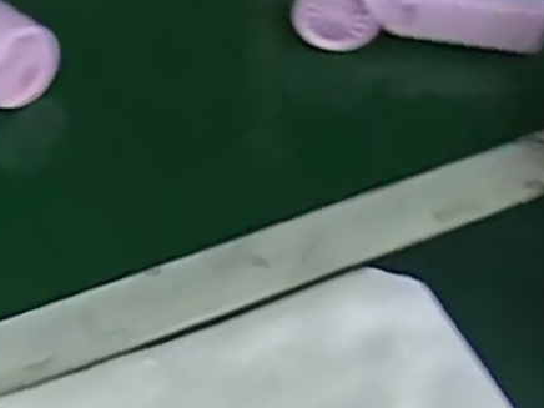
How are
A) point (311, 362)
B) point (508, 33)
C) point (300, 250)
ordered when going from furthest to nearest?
point (508, 33)
point (300, 250)
point (311, 362)

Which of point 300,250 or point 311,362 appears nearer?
point 311,362

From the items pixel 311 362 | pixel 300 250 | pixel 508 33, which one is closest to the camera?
pixel 311 362

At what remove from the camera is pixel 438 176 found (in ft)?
1.780

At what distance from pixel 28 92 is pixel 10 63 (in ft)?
0.076

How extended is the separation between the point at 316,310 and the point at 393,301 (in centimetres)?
3.9

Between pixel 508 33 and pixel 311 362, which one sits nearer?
pixel 311 362

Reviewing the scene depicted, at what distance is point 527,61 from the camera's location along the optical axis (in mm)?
605

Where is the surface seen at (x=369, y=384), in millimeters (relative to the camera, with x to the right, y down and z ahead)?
(47, 86, 424)

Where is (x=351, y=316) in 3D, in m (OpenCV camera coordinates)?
(0.040, 0.057, 0.450)

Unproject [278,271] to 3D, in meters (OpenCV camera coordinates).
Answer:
(0.004, 0.036, 0.480)

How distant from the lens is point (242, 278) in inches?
18.65

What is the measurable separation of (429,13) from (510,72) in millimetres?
69

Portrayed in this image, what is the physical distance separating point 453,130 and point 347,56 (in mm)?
90

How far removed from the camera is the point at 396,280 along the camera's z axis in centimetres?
46.1

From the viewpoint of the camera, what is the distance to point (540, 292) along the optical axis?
0.503m

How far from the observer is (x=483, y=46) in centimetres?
61.5

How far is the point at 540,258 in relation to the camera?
1.644ft

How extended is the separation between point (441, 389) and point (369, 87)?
272 mm

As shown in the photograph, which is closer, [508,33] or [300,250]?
[300,250]

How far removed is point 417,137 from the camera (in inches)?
24.63

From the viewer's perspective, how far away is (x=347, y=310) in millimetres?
453

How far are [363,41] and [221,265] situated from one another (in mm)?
211
